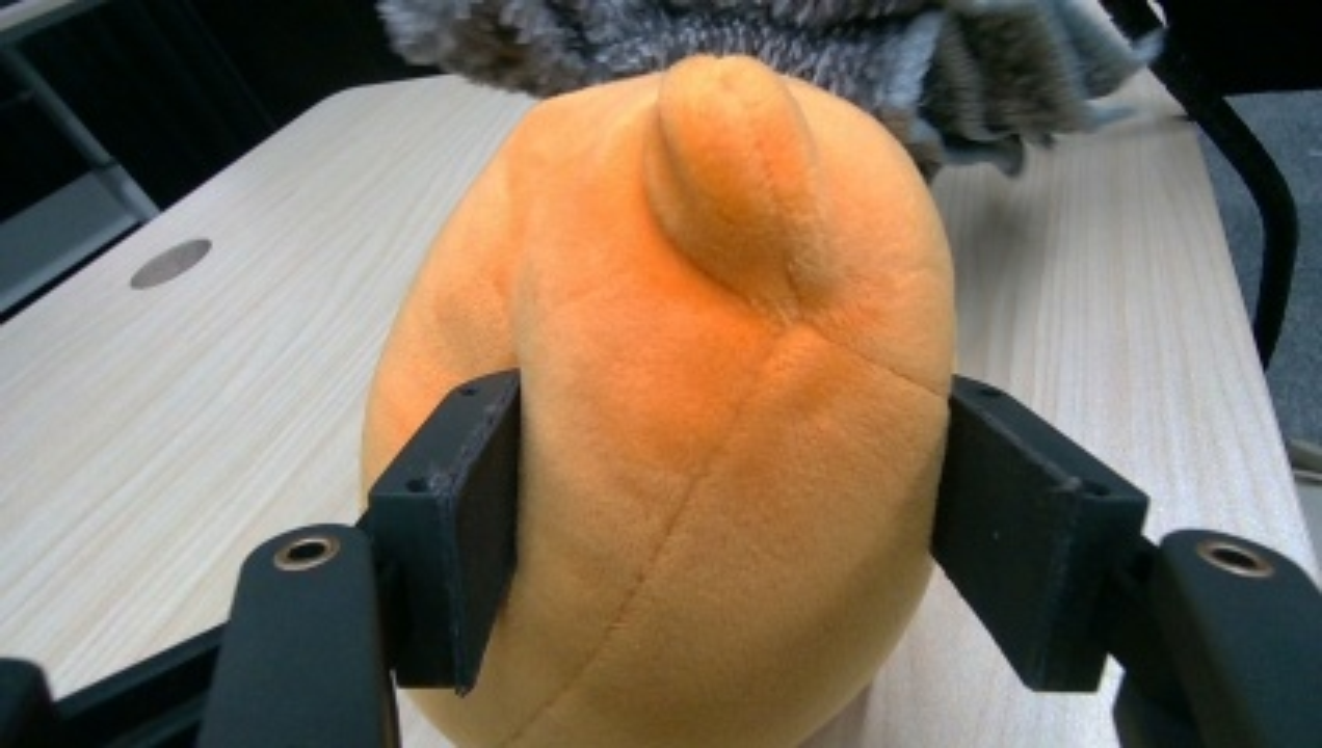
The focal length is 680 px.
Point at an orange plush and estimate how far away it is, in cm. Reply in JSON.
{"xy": [690, 257], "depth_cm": 7.8}
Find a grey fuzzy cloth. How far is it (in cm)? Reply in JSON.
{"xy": [980, 73], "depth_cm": 17.5}
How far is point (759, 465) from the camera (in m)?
0.08
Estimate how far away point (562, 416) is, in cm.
8.1
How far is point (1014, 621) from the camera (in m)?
0.08
